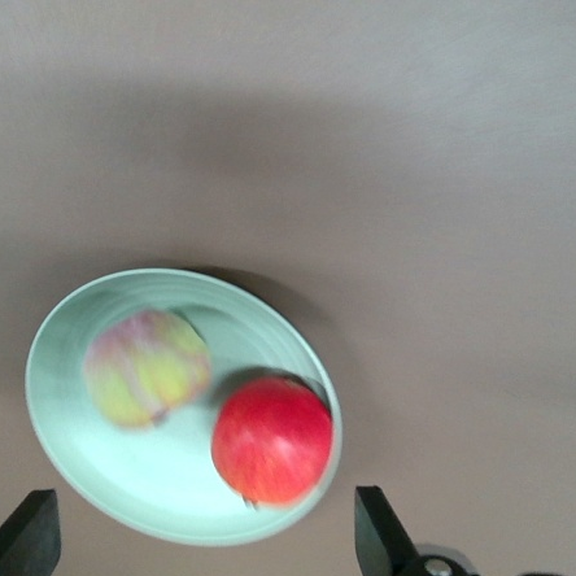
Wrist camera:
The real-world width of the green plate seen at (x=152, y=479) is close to 218 mm.
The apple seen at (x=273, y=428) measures 77 mm across.
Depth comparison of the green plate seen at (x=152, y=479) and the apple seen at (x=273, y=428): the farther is the green plate.
